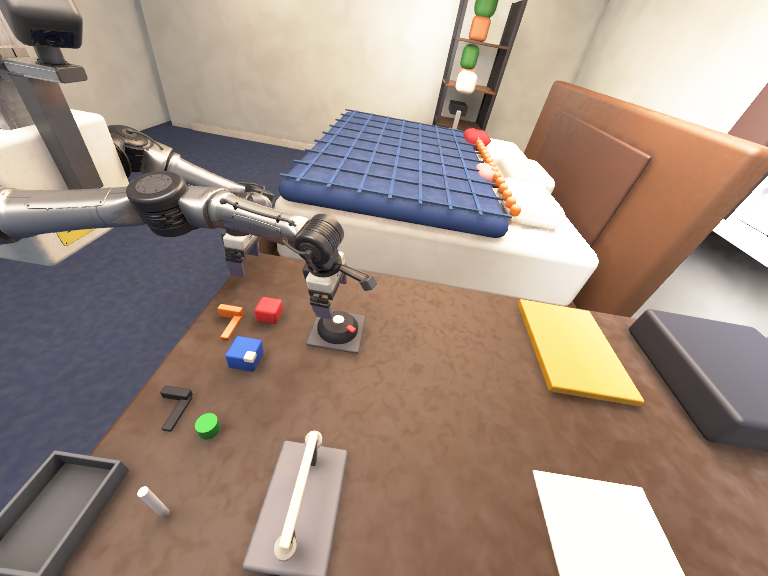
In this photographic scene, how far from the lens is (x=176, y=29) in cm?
363.1

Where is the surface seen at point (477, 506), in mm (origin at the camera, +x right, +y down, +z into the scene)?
(164, 384, 544)

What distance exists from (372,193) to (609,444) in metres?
1.207

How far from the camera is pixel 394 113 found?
3.975m

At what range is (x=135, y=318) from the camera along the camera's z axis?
1.765 metres

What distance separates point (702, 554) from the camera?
21.25 inches

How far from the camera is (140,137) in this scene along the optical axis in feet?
2.969

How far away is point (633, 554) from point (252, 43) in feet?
16.312

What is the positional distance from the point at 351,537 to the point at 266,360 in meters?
0.382

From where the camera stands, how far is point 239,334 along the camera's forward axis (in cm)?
74.9

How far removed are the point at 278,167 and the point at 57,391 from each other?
3033 millimetres

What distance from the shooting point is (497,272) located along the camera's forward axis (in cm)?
157.7

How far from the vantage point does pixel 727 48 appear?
1871 millimetres

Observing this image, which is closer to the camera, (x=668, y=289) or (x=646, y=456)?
(x=646, y=456)

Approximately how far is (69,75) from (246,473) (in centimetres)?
81.4

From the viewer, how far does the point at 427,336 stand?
0.835m

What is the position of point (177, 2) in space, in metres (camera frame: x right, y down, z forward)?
(-2.315, -3.201, 3.476)

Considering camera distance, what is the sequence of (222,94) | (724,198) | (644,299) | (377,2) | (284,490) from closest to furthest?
(284,490), (724,198), (644,299), (377,2), (222,94)

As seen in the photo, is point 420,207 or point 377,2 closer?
point 420,207

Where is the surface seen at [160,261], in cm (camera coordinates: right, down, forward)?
(-155.7, -18.5, 216.0)

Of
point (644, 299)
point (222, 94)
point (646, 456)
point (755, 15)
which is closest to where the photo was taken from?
point (646, 456)

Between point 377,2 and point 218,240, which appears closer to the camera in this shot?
point 218,240

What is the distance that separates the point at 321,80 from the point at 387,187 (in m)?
3.207
